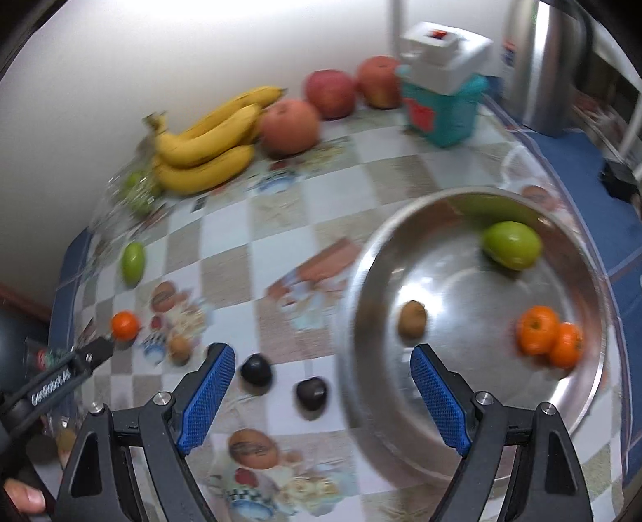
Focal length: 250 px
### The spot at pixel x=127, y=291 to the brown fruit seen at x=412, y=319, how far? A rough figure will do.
15 inches

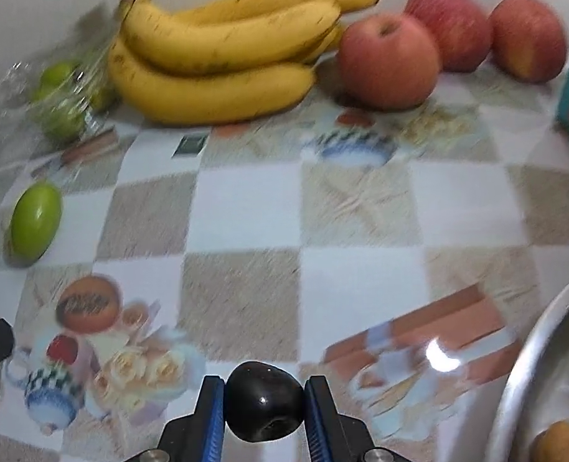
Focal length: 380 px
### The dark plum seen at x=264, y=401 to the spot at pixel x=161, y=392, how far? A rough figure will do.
4 inches

